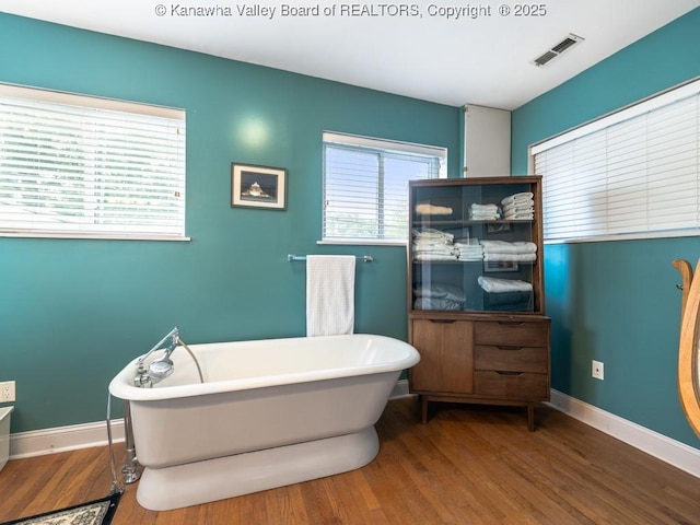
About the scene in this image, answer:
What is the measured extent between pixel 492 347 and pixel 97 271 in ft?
8.10

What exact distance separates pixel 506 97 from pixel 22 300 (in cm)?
355

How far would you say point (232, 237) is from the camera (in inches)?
83.2

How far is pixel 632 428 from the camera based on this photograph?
6.11 feet

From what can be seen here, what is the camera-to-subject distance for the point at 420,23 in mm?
1764

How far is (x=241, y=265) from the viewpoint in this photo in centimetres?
213

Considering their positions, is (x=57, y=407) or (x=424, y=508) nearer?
(x=424, y=508)

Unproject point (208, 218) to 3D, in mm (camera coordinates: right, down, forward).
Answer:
(-929, -290, 2062)

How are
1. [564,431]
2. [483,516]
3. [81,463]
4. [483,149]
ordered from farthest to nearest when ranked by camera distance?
[483,149]
[564,431]
[81,463]
[483,516]

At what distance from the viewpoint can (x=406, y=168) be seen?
268 cm

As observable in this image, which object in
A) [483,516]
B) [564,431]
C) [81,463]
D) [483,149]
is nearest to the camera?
[483,516]

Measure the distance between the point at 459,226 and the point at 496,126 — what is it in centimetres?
108

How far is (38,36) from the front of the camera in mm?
1750

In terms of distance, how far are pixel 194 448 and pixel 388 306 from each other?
1.57 m

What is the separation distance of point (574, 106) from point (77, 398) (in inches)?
147

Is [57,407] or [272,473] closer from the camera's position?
[272,473]

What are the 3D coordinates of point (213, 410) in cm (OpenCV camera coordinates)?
(-58, 63, 134)

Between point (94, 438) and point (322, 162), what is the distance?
2.24 metres

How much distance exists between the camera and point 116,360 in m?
1.88

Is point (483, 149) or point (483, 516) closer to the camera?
point (483, 516)

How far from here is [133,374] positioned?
145 centimetres

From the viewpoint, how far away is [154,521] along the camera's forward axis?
129 centimetres

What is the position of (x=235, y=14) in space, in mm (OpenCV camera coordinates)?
(-626, -1357, 1723)
